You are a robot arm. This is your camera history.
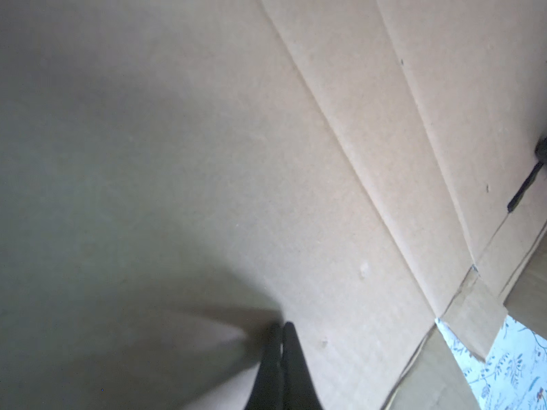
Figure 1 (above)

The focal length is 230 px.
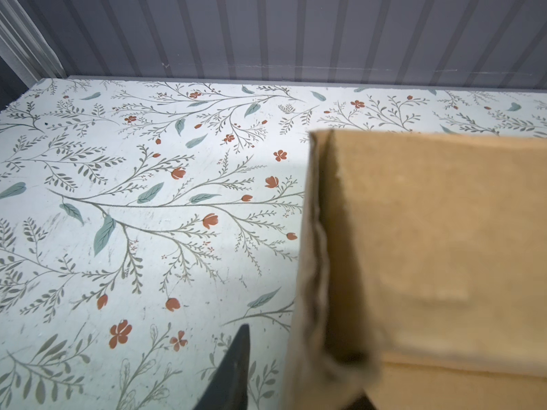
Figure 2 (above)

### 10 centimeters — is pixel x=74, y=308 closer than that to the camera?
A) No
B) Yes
A

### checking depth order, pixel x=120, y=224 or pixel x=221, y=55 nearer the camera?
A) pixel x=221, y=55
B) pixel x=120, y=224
B

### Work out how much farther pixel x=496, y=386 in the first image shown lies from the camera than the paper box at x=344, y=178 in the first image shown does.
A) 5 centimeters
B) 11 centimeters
B

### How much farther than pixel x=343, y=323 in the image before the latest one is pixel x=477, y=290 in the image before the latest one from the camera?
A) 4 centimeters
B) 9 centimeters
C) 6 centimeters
C

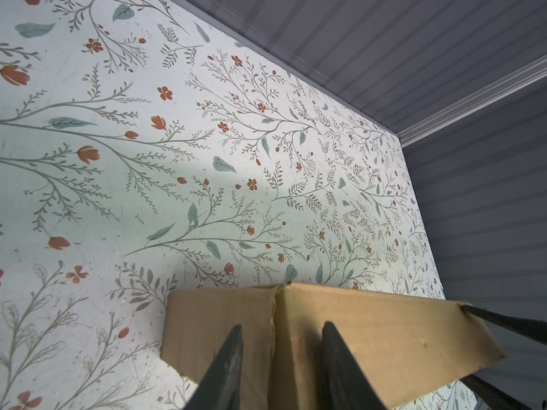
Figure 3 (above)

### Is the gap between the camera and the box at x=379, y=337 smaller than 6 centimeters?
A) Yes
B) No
B

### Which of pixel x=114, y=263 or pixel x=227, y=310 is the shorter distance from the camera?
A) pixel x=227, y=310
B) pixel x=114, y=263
A

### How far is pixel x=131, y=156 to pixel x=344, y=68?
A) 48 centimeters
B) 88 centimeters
A

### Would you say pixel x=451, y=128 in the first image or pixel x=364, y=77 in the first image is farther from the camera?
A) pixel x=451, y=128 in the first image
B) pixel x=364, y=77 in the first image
A

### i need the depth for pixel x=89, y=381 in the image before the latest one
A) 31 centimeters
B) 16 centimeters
B

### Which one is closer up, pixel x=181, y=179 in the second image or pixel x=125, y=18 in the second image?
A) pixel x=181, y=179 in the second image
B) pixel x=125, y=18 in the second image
A

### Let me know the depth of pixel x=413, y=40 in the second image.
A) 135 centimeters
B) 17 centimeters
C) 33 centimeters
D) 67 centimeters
C

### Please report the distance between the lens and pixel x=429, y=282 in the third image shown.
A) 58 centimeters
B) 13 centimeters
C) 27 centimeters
A

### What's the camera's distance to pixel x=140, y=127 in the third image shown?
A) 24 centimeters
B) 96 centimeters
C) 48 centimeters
A

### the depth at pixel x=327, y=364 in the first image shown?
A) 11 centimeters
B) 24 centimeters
A

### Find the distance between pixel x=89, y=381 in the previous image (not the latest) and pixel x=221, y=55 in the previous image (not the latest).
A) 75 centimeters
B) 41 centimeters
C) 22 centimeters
B

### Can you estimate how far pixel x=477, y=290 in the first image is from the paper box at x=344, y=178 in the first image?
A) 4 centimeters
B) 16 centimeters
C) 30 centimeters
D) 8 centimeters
B

